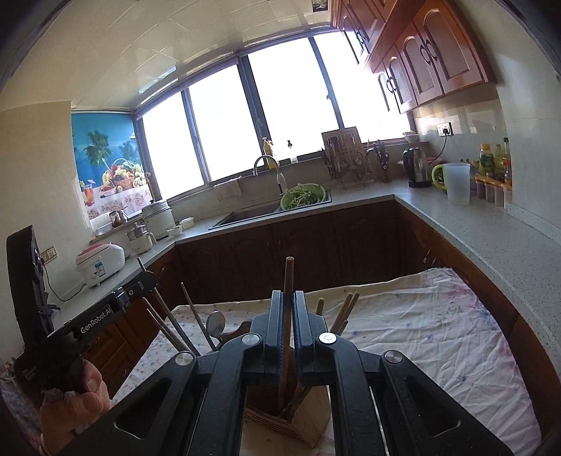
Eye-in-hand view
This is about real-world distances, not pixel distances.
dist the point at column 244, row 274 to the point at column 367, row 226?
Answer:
It comes to 0.81 m.
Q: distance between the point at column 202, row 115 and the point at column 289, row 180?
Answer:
Straight line: 1.13 m.
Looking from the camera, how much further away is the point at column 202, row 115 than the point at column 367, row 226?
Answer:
The point at column 202, row 115 is farther by 0.61 m.
